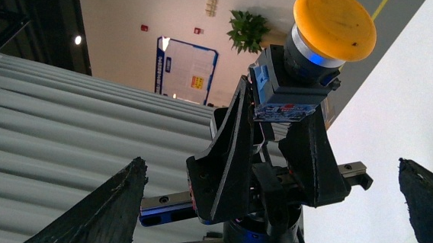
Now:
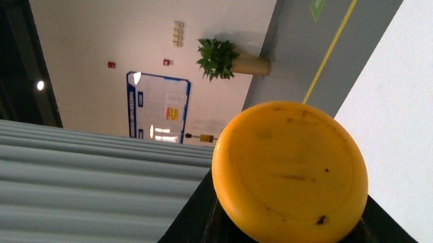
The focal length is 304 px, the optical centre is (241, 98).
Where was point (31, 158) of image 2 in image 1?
[70, 102]
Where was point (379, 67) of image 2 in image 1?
[422, 22]
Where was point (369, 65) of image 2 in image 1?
[412, 21]
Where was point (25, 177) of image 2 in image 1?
[64, 118]
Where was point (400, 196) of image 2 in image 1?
[427, 132]
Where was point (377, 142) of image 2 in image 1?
[411, 90]
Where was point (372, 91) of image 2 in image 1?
[412, 44]
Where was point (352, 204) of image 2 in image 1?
on the gripper
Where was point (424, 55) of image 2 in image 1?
out of view
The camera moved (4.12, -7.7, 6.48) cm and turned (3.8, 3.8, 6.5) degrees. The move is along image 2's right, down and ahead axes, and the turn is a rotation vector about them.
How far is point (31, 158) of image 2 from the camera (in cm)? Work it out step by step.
Same point in image 1: (70, 102)
Lens distortion: small
Corrected for the turn = (70, 102) rotated by (-3.8, -3.8, -6.5) degrees = (44, 144)
Shift in y = 144 - 158 = -14 px
Pixels from centre = 144 - 98 = 46 px
Depth = (focal length · move down - pixels from centre · move ahead) / shift = (304 · (-7.7) - 46 · 6.48) / (-14) = (-2340.8 - 298.08) / (-14) = -2638.88 / (-14) = 188.5 cm
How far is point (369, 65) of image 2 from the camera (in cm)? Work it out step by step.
Same point in image 1: (412, 21)
Lens distortion: small
Corrected for the turn = (412, 21) rotated by (-3.8, -3.8, -6.5) degrees = (376, 28)
Shift in y = 28 - 65 = -37 px
Pixels from centre = 28 - 98 = -70 px
Depth = (focal length · move down - pixels from centre · move ahead) / shift = (304 · (-7.7) - (-70) · 6.48) / (-37) = (-2340.8 - (-453.6)) / (-37) = -1887.2 / (-37) = 51.0 cm
